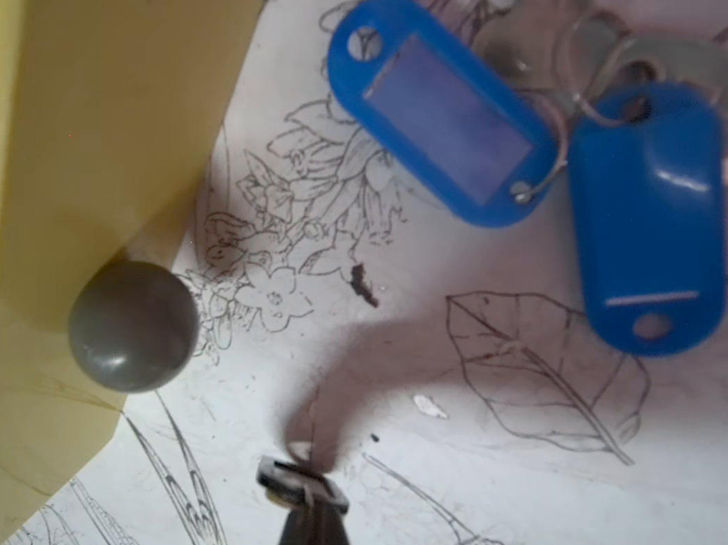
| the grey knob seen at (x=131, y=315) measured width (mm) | 27 |
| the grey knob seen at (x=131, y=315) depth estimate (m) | 0.10 |
